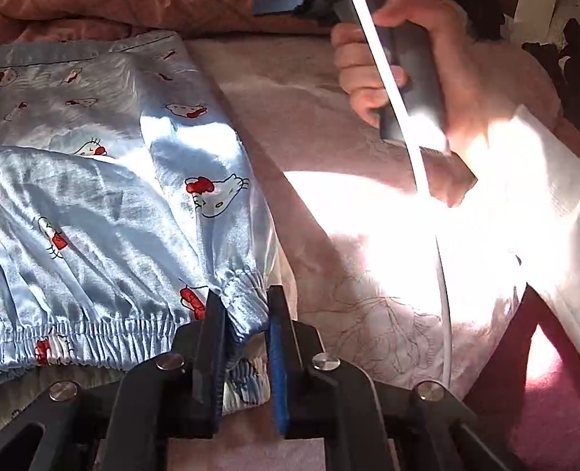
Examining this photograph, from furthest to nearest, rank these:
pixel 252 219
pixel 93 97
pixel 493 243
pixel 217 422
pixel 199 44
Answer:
pixel 199 44 → pixel 93 97 → pixel 493 243 → pixel 252 219 → pixel 217 422

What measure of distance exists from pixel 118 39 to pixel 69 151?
252 millimetres

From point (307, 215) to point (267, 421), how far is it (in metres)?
0.115

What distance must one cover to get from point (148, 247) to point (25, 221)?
2.75 inches

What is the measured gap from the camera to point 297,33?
1.425 ft

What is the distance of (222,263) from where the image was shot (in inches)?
5.29

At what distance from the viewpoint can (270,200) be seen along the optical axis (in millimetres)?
205

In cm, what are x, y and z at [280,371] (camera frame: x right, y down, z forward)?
(-0.2, 3.4, 8.2)

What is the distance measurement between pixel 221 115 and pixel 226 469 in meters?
0.222

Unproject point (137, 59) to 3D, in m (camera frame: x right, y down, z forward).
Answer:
(-0.160, -0.189, 0.312)

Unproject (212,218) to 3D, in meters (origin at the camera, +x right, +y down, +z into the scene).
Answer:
(-0.034, -0.007, 0.151)

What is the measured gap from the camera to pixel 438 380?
0.151 meters

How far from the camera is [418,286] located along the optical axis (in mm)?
179

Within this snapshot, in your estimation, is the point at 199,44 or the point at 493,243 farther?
the point at 199,44

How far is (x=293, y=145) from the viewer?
0.243 meters

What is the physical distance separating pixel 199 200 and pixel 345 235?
0.083 meters

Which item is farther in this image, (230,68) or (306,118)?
(230,68)

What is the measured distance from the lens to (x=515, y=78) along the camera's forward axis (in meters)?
0.445

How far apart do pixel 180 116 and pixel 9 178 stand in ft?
0.407

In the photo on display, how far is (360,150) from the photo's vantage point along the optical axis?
0.805 feet

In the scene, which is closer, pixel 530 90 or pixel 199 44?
pixel 199 44

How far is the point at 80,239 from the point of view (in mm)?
140

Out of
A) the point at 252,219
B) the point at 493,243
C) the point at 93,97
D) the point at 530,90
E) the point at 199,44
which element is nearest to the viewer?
the point at 252,219
